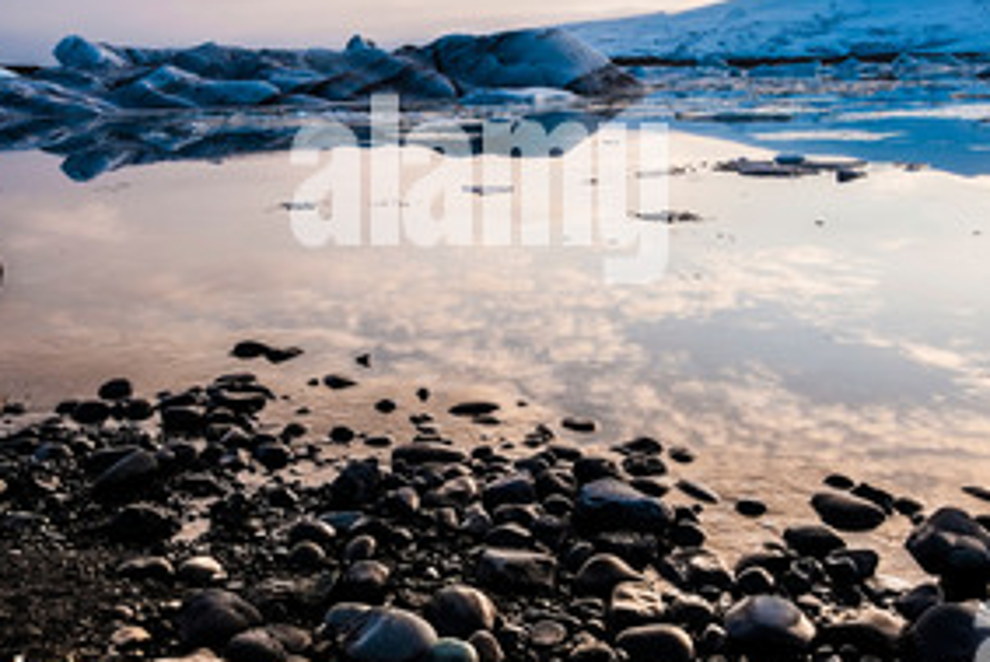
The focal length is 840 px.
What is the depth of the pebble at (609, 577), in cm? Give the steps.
Endpoints: (575, 576), (639, 576)
Actual span ≈ 19.3 cm
Span in the image = 639 − 575 = 64 px
Distance = focal length × actual span / span in the image = 840 × 19.3 / 64 = 253.3 cm
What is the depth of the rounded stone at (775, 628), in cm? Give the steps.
Endpoints: (723, 624), (814, 624)
Actual span ≈ 24.0 cm
Span in the image = 814 − 723 = 91 px
Distance = focal length × actual span / span in the image = 840 × 24.0 / 91 = 221.5 cm
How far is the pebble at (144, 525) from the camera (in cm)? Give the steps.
Endpoints: (107, 527), (180, 527)
Actual span ≈ 24.9 cm
Span in the image = 180 − 107 = 73 px
Distance = focal length × actual span / span in the image = 840 × 24.9 / 73 = 286.5 cm
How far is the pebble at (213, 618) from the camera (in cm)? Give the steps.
Endpoints: (175, 618), (261, 618)
Actual span ≈ 23.5 cm
Span in the image = 261 − 175 = 86 px
Distance = focal length × actual span / span in the image = 840 × 23.5 / 86 = 229.5 cm
